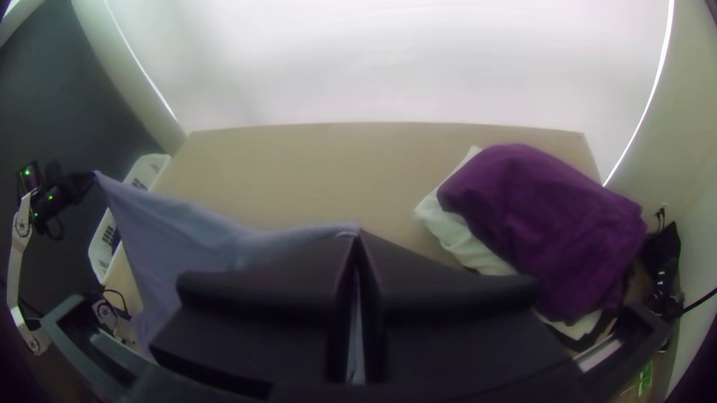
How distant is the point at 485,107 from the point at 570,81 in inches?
9.62

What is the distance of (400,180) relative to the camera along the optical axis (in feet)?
1.485

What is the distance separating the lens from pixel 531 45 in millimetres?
415

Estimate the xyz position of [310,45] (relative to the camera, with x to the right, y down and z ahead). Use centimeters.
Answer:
(-12.3, -31.9, 58.5)

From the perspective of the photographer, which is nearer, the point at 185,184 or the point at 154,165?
the point at 185,184

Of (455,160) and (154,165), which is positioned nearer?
(455,160)

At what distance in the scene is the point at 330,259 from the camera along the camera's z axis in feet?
0.215

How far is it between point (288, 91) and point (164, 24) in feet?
1.862

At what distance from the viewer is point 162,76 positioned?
0.826 metres

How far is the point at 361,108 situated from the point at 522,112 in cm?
44.0

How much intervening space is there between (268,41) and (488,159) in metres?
0.606

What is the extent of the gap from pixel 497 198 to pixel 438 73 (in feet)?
1.285

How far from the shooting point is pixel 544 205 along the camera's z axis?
0.243m

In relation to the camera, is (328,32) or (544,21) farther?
(328,32)

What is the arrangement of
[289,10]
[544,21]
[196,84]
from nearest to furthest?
[544,21], [289,10], [196,84]

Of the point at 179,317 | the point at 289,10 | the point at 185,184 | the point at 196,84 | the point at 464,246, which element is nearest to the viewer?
the point at 179,317

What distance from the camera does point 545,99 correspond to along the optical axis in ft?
1.621

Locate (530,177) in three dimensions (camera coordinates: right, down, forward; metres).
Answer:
(0.213, 0.008, 0.267)

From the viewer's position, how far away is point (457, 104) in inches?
23.65

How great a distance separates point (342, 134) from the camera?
574 mm

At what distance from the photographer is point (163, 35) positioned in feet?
2.095

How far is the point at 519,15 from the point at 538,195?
0.389 meters

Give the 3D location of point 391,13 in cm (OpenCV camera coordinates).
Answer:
(7.0, -33.8, 47.3)
